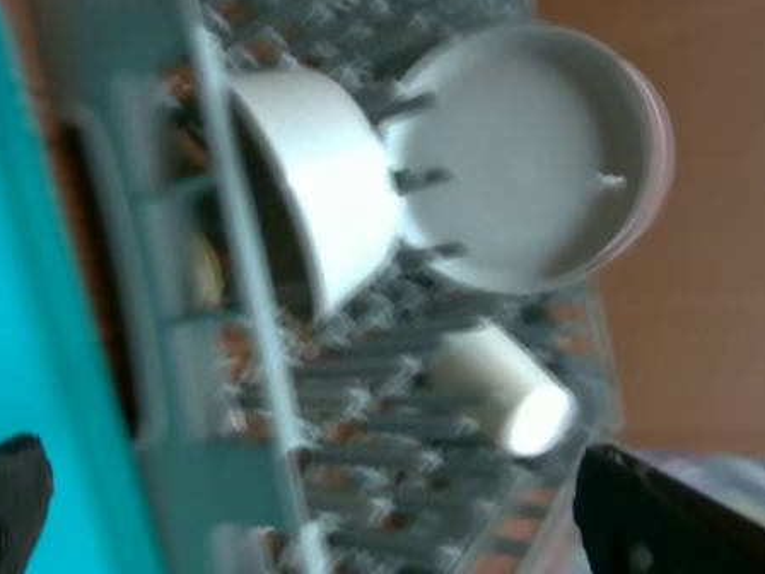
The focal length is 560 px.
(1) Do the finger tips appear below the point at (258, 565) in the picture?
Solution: No.
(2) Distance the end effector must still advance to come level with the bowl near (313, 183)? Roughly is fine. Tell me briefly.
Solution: Approximately 12 centimeters.
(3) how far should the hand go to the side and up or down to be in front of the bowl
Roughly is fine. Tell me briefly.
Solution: 0 centimeters to the right and 1 centimeter up, roughly.
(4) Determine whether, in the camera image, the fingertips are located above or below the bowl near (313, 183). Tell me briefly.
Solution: In the camera image, the fingertips are below the bowl near (313, 183).
